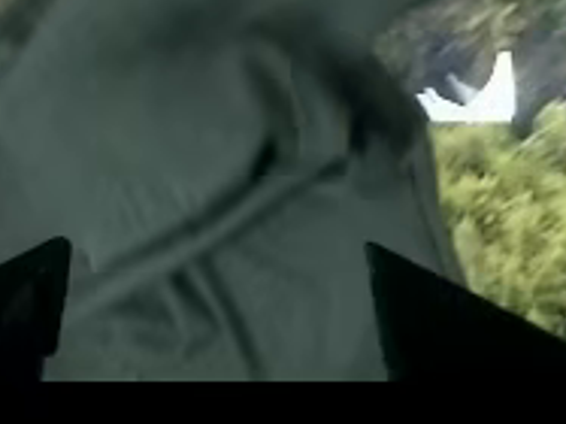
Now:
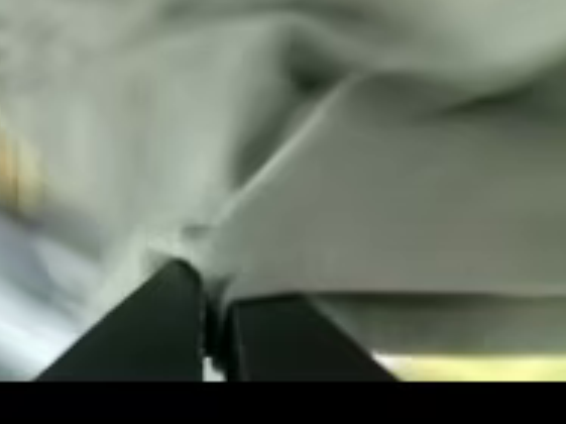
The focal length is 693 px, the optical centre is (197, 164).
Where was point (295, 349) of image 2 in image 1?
on the gripper
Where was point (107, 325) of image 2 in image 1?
on the gripper
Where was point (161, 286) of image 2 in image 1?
on the gripper
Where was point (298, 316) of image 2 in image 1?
on the gripper
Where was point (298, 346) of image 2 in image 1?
on the gripper
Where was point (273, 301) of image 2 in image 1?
on the gripper
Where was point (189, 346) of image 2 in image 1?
on the gripper
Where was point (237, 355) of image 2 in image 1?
on the gripper
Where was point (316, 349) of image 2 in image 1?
on the gripper
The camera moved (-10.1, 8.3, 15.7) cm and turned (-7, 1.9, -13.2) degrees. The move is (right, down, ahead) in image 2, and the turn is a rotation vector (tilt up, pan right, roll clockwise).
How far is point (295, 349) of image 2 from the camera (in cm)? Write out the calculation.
Match in image 1: it moves with the camera, so can't triangulate
Estimated depth ≈ 10.8 cm
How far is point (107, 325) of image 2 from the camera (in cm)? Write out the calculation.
Match in image 1: it moves with the camera, so can't triangulate
Estimated depth ≈ 11.4 cm
